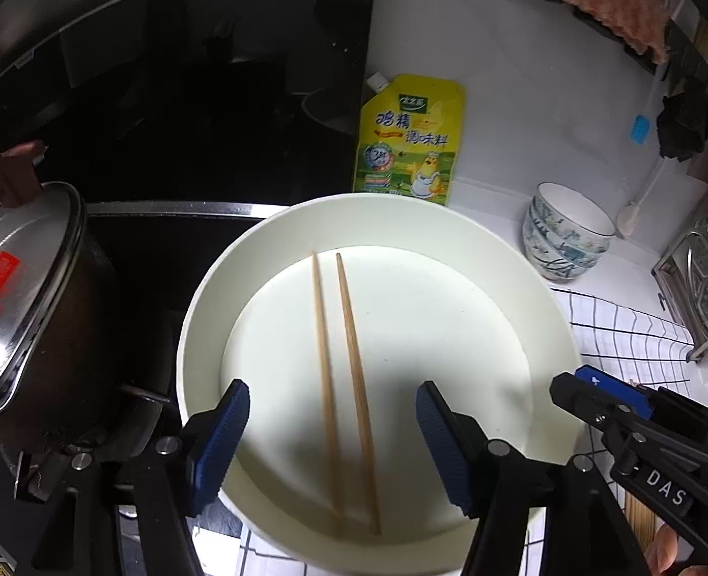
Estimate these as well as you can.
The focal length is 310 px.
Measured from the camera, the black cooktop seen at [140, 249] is 12.1 inches away.
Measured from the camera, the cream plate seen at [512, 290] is 10.5 inches away.
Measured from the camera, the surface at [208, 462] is 2.6 inches away.
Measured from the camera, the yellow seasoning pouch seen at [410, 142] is 13.5 inches away.
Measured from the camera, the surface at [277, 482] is 6.7 inches away.
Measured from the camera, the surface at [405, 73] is 11.6 inches away.
